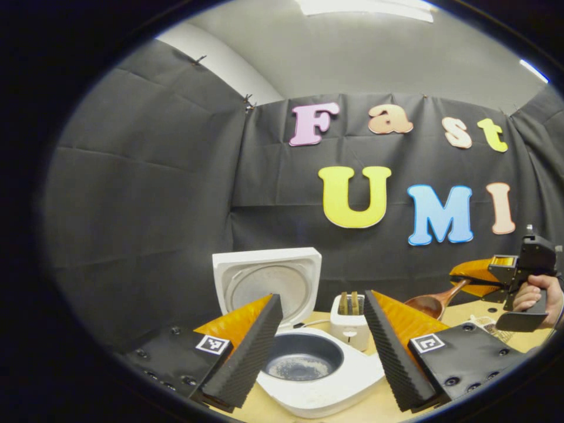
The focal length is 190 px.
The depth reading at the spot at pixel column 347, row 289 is 83.0 cm.
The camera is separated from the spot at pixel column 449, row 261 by 60.9 cm.
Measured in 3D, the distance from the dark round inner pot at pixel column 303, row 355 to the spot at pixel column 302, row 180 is 91.0 cm.
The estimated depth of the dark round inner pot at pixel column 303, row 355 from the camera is 43.6 cm.
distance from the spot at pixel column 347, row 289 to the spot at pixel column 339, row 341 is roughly 47.2 cm
